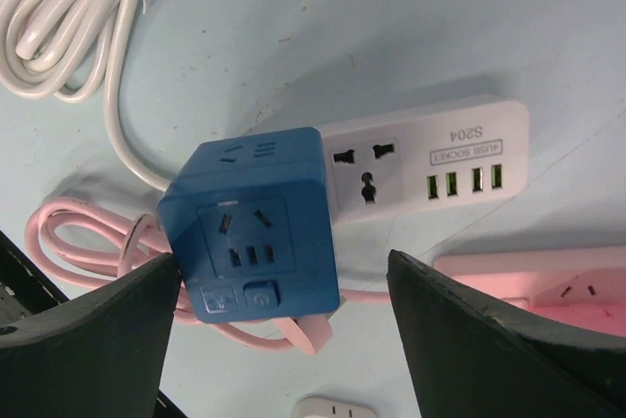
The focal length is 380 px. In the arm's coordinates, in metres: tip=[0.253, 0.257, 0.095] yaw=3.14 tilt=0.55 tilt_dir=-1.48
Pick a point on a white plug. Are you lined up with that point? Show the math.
White plug: at (326, 406)
Spot straight below the gripper: (282, 257)
Offset right in the picture ≈ 0.027 m
Offset up in the picture ≈ -0.167 m
Picture right, in the arm's axes = (cos(yaw), sin(yaw)) = (cos(3.14), sin(3.14)) = (-1.000, 0.002)
Picture up, in the arm's axes = (-sin(yaw), cos(yaw)) = (-0.002, -1.000)
Move = offset right * picture right + offset up * picture up = 0.027 * (-1.000, 0.002) + (-0.167) * (-0.002, -1.000) = (-0.027, 0.167) m
New position = tip + move = (0.253, 0.257) + (-0.027, 0.167) = (0.226, 0.424) m
Distance to move = sqrt((-0.027)^2 + 0.167^2) = 0.169 m
Lined up (within 0.02 m)? 0.169 >= 0.02, so no
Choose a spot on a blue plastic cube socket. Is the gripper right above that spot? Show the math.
Blue plastic cube socket: at (243, 207)
Spot straight below the gripper: (282, 257)
Offset right in the picture ≈ -0.013 m
Offset up in the picture ≈ 0.024 m
Picture right, in the arm's axes = (cos(yaw), sin(yaw)) = (cos(3.14), sin(3.14)) = (-1.000, 0.002)
Picture up, in the arm's axes = (-sin(yaw), cos(yaw)) = (-0.002, -1.000)
Move = offset right * picture right + offset up * picture up = -0.013 * (-1.000, 0.002) + 0.024 * (-0.002, -1.000) = (0.013, -0.024) m
New position = tip + move = (0.253, 0.257) + (0.013, -0.024) = (0.266, 0.233) m
Distance to move = sqrt(0.013^2 + (-0.024)^2) = 0.027 m
Lined up (within 0.02 m)? 0.027 >= 0.02, so no
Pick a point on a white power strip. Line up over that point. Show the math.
White power strip: at (435, 156)
Spot straight below the gripper: (282, 257)
Offset right in the picture ≈ 0.072 m
Offset up in the picture ≈ 0.030 m
Picture right, in the arm's axes = (cos(yaw), sin(yaw)) = (cos(3.14), sin(3.14)) = (-1.000, 0.002)
Picture up, in the arm's axes = (-sin(yaw), cos(yaw)) = (-0.002, -1.000)
Move = offset right * picture right + offset up * picture up = 0.072 * (-1.000, 0.002) + 0.030 * (-0.002, -1.000) = (-0.072, -0.030) m
New position = tip + move = (0.253, 0.257) + (-0.072, -0.030) = (0.181, 0.227) m
Distance to move = sqrt((-0.072)^2 + (-0.030)^2) = 0.078 m
Lined up to begin with (within 0.02 m)? 0.078 >= 0.02, so no
